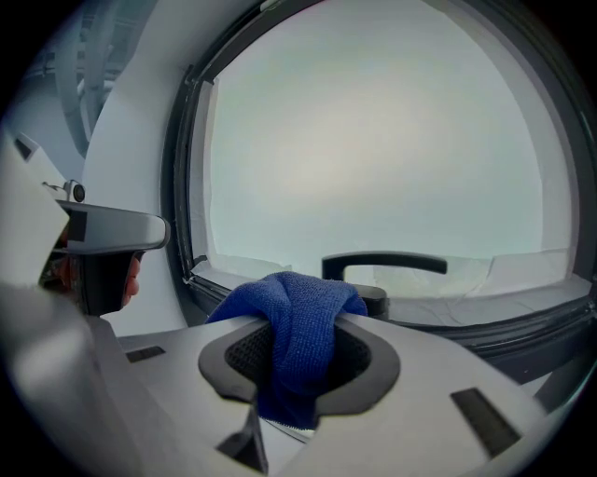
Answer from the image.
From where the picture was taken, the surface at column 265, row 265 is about 258 mm away.
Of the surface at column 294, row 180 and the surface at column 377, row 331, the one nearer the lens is the surface at column 377, row 331.
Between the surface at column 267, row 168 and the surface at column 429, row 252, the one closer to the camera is the surface at column 429, row 252.
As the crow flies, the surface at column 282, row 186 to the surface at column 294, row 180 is 24 mm.
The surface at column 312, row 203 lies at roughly 194 mm from the camera.
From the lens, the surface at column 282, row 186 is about 217 mm away.
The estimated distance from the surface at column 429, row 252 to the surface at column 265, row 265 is 251 mm.
